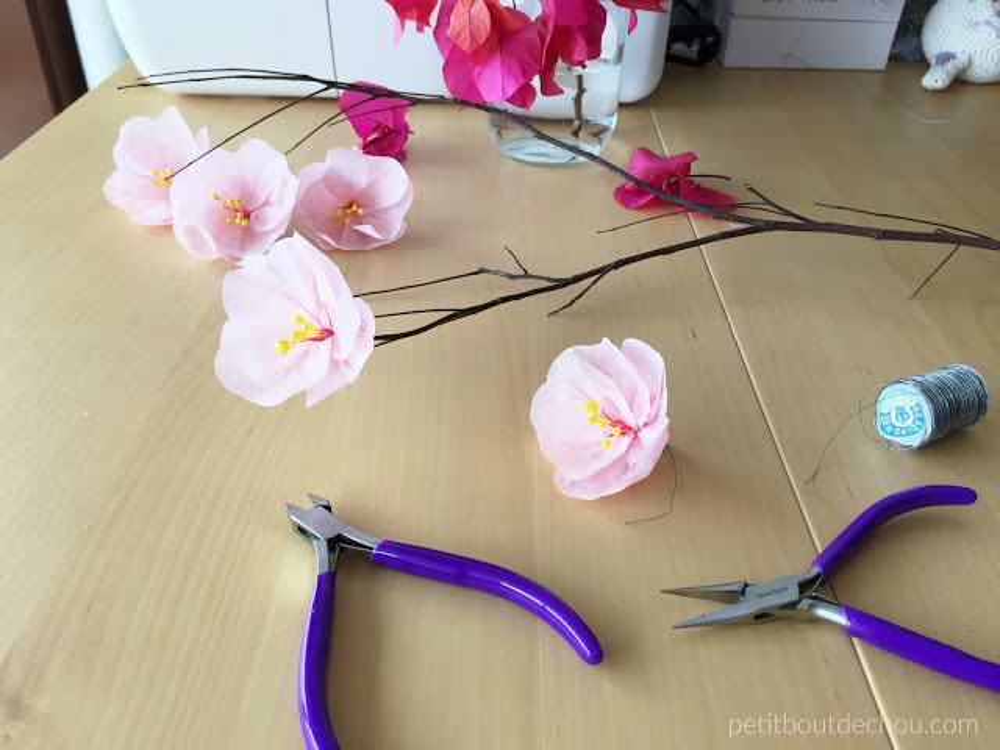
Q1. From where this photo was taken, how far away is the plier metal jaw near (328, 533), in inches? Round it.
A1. 17 inches.

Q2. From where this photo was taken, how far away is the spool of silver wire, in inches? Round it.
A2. 18 inches.

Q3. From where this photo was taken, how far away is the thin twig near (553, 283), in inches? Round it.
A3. 20 inches.

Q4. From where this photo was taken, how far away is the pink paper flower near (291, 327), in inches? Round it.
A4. 18 inches.

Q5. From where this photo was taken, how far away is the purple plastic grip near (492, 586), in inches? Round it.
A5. 16 inches.

